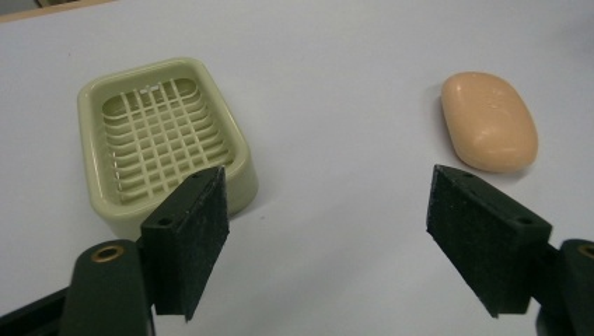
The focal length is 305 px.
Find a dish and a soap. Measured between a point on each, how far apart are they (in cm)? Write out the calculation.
Dish: at (164, 144), depth ≈ 19.2 cm
Soap: at (488, 122), depth ≈ 19.8 cm
Difference in the image plane ≈ 20.9 cm
Depth difference = 19.8 − 19.2 = 0.6 cm
Straight-line distance = √(difference in the image plane² + depth difference²) = √(20.9² + 0.6²) = 20.9 cm
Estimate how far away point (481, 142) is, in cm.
19.4
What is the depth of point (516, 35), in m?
0.309
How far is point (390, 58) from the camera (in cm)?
28.1
